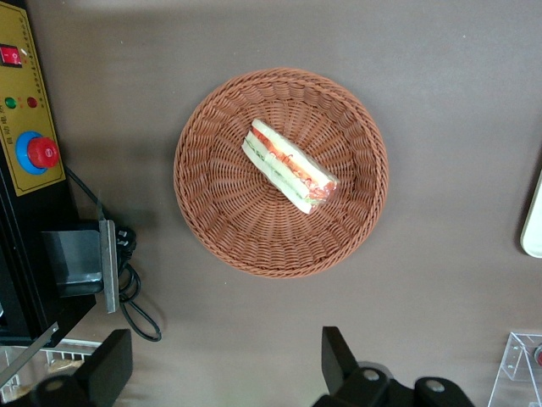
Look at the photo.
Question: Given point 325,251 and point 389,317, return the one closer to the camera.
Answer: point 325,251

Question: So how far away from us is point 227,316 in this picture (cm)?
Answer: 59.0 cm

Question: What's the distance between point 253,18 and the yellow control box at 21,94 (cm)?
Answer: 32.1 cm

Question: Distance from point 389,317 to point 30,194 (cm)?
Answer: 58.5 cm

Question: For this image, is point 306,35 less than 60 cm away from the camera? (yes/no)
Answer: yes

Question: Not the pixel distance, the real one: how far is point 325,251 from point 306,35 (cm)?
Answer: 30.2 cm

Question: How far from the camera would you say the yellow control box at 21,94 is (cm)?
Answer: 42.9 cm

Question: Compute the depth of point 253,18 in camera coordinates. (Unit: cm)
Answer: 43.6 cm

